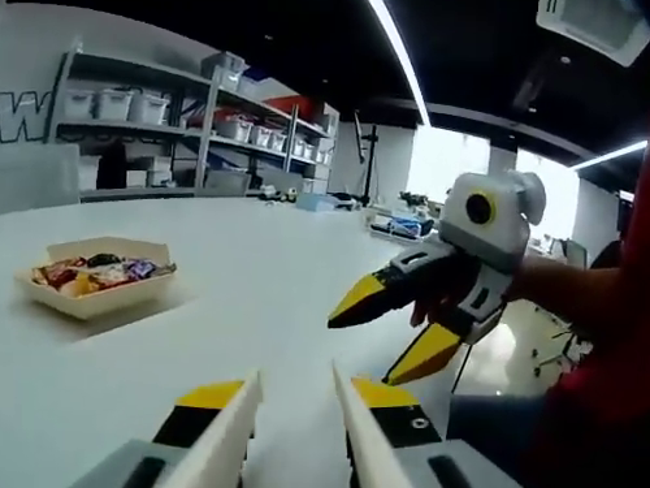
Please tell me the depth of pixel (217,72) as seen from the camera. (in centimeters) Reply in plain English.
In this image, the depth of pixel (217,72) is roughly 215.2 cm.
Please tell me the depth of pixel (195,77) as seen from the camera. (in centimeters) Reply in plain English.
From the lens, pixel (195,77) is about 199.2 cm away.
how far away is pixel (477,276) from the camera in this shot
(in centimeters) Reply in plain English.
The camera sees pixel (477,276) at a depth of 19.2 cm.
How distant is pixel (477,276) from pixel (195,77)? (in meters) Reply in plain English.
The straight-line distance between pixel (195,77) and pixel (477,276) is 2.711 m.
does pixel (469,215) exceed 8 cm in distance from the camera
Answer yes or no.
Yes
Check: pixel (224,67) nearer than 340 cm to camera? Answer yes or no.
Yes
